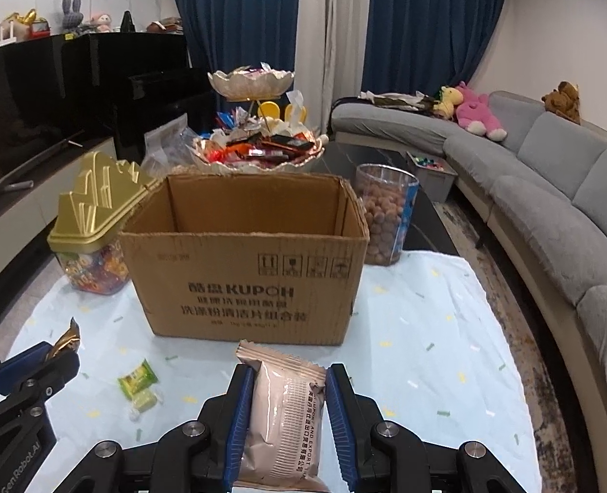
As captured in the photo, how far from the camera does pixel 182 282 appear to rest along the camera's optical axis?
10.76 inches

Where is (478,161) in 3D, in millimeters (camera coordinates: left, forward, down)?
(-878, 1288, -461)

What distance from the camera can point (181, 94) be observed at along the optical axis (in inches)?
76.45

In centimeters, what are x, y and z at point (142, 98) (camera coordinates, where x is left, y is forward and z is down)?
(95.6, 148.9, -94.9)

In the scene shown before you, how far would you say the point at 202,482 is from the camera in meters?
0.052

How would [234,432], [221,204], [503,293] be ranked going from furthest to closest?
[503,293] → [221,204] → [234,432]

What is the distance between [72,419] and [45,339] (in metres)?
0.151

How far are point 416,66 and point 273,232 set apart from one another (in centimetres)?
260.4

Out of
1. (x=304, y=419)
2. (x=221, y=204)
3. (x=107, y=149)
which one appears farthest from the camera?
(x=107, y=149)

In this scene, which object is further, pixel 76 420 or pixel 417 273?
pixel 417 273

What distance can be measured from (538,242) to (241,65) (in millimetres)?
2519

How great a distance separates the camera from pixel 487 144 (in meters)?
1.658

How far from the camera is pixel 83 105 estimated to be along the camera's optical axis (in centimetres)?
133.3

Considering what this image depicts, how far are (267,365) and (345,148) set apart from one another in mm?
1021

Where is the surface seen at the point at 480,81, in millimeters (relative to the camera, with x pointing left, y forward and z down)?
(-1665, 2162, -1634)

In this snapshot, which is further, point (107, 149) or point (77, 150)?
point (107, 149)

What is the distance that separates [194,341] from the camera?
327 mm

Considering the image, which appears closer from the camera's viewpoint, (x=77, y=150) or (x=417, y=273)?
(x=417, y=273)

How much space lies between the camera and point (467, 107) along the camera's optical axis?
6.381 ft

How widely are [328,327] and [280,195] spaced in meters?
0.176

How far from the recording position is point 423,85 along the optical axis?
7.436 feet

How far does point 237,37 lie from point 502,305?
8.914ft

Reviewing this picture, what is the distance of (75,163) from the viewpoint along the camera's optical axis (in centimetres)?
115.4
